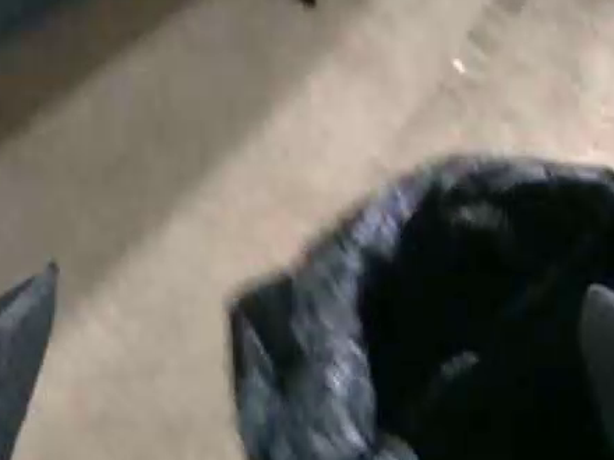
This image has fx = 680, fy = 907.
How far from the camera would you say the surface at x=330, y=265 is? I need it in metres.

0.230 m from the camera.

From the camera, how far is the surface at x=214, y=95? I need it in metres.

Maybe 0.760 m.

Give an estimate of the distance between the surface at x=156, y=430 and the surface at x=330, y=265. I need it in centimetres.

I get 30.7 cm.

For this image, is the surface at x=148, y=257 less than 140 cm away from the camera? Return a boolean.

true

